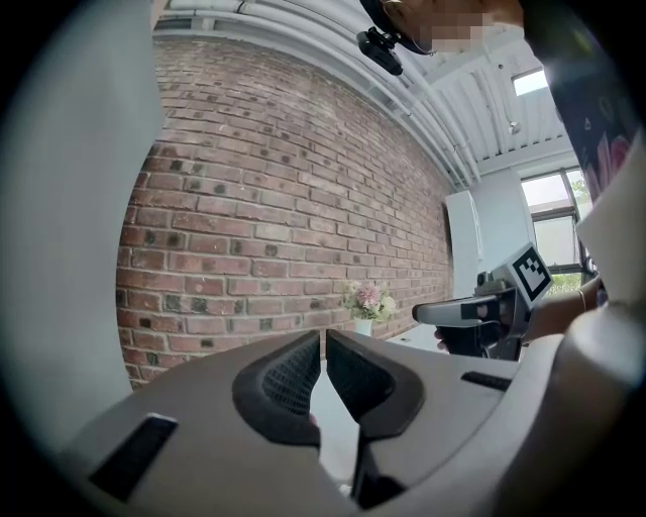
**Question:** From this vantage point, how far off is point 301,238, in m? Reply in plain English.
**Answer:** About 0.548 m from the camera.

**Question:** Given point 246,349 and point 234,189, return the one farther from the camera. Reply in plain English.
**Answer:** Point 234,189.

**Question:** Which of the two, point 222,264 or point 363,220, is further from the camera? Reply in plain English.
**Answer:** The more distant is point 363,220.

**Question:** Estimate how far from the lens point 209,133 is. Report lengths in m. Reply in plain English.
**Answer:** Close to 0.388 m.

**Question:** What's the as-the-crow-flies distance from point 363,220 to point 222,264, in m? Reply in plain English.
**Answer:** 0.628 m

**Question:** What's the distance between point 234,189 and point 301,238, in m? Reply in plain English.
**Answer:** Around 0.283 m, point to point.

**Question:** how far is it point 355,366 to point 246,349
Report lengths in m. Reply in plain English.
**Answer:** That's roughly 0.059 m.

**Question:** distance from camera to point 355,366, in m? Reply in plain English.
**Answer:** 0.069 m or so.

